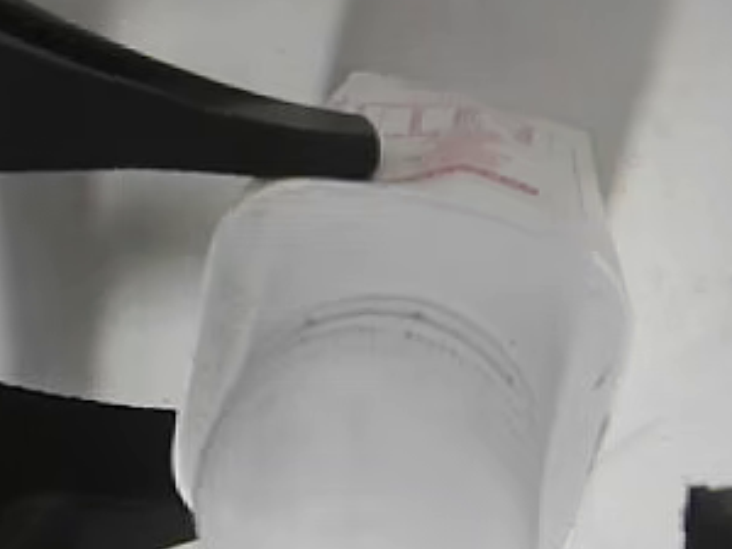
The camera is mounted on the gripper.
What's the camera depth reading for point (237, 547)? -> 5.3 inches.
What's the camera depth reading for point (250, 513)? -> 5.2 inches.
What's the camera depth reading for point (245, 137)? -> 6.9 inches.
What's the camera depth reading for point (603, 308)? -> 5.9 inches.
